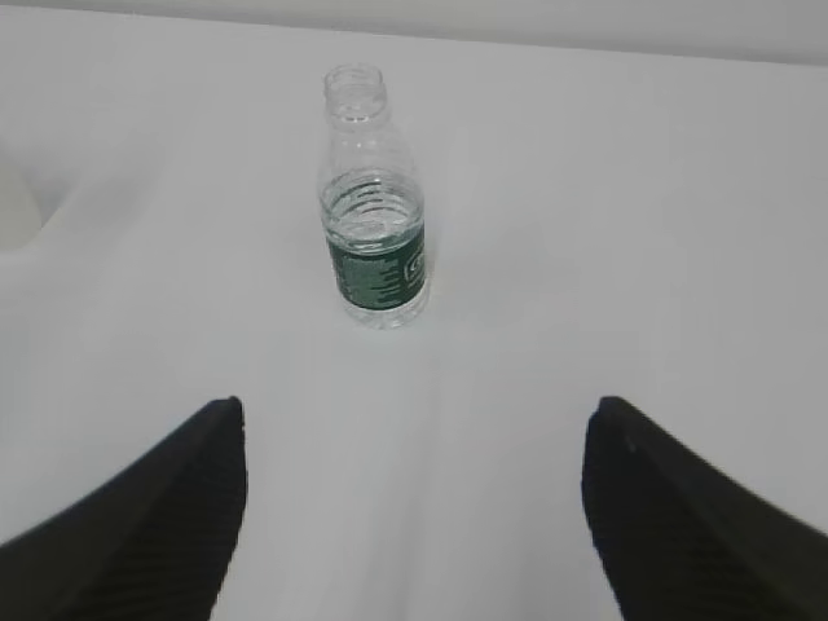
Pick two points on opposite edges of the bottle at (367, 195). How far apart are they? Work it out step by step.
Physical size ≈ 5.8 cm
Opposite edges: (320, 200), (422, 190)
Apparent size = √((422 - 320)² + (200 - 190)²) = 102 px
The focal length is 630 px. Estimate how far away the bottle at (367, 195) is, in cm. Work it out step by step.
Distance = focal length · physical size / apparent size = 630 · 5.8 / 102 = 35.8 cm
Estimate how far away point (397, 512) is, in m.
0.34
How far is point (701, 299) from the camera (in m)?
0.42
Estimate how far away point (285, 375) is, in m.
0.40
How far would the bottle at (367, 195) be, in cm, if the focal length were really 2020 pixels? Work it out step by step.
Distance = focal length · physical size / apparent size = 2020 · 5.8 / 102 = 114.9 cm
